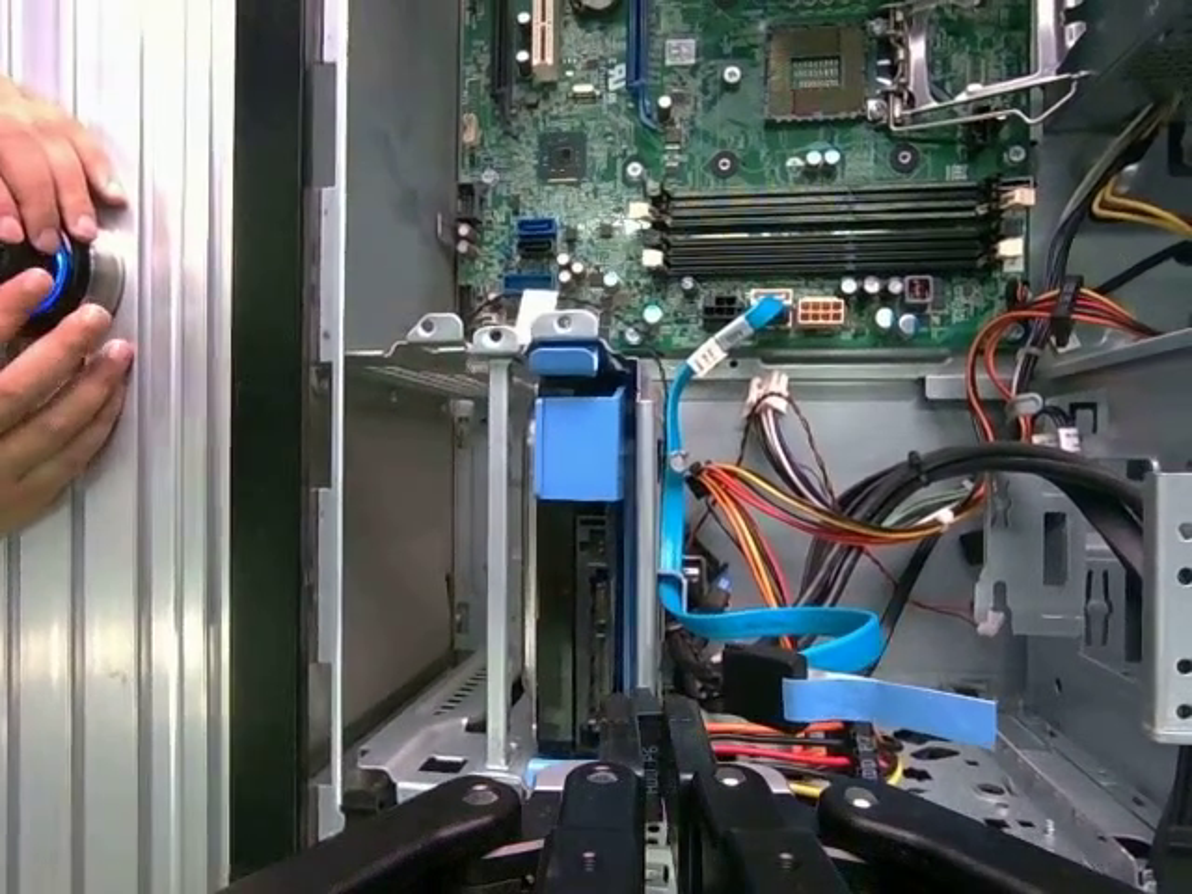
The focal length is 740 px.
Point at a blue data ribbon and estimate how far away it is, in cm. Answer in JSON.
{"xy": [891, 706], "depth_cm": 12.6}
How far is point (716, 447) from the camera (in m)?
0.331
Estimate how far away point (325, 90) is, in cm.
18.5
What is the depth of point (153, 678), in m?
0.380
